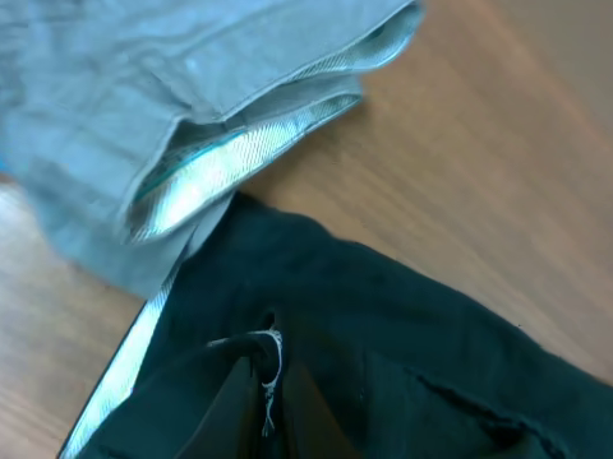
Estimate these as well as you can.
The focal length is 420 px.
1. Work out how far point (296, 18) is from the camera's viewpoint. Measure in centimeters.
22 cm
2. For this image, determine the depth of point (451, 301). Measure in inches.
14 in
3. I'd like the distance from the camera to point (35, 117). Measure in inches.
6 in
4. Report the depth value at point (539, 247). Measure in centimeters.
43 cm
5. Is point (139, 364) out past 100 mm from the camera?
yes
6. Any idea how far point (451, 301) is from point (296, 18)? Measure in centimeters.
26 cm
